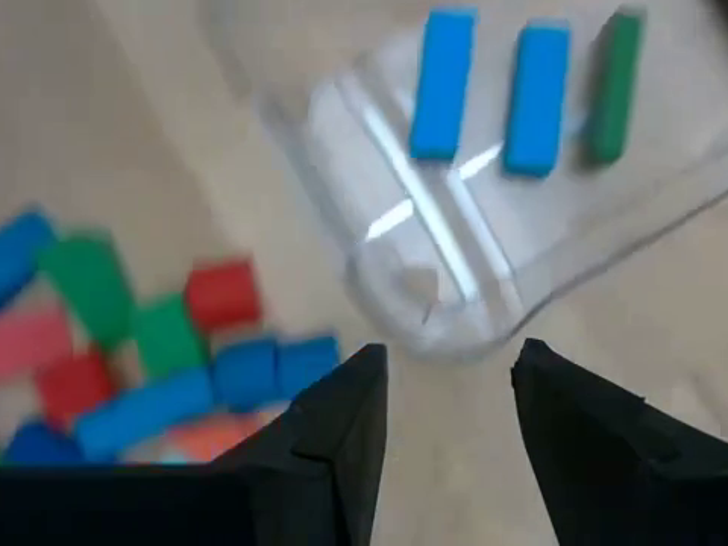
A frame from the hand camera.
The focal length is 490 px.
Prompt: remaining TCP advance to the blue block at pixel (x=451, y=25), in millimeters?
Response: ~177 mm.

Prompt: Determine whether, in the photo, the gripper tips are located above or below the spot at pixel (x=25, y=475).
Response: Above.

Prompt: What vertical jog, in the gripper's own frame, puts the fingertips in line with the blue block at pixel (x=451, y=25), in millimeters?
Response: Up 87 mm.

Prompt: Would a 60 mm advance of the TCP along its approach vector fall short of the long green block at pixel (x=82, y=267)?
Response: Yes.

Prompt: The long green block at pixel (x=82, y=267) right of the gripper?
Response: No.

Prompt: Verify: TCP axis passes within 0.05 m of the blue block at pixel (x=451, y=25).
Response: No.

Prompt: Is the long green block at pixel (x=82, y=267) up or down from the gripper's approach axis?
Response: Down.

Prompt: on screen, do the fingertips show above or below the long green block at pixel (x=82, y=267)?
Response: Below.

